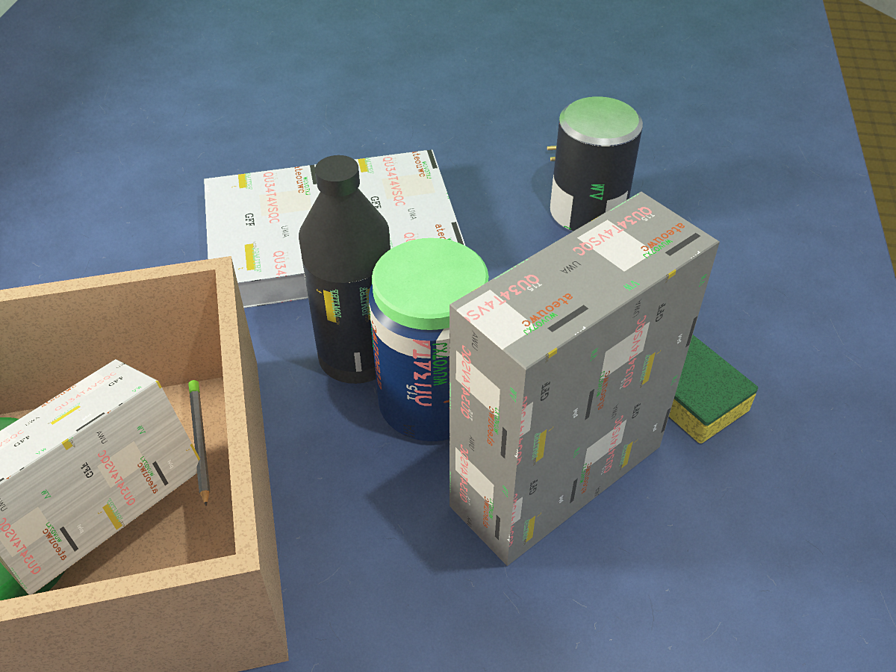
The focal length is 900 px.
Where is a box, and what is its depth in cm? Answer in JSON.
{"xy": [570, 369], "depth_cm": 50.3}
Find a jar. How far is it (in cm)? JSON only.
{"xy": [418, 331], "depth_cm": 60.3}
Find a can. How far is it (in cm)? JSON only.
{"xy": [593, 159], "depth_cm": 78.9}
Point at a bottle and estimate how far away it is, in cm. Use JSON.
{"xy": [342, 269], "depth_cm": 63.9}
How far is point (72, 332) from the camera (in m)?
0.664
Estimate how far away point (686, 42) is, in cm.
110.2
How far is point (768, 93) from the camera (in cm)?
102.4
